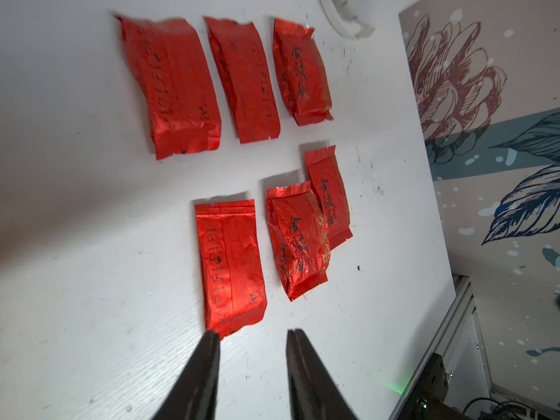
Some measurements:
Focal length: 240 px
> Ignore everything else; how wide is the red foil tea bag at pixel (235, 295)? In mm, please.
About 51 mm
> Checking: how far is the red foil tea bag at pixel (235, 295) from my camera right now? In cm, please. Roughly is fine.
About 19 cm
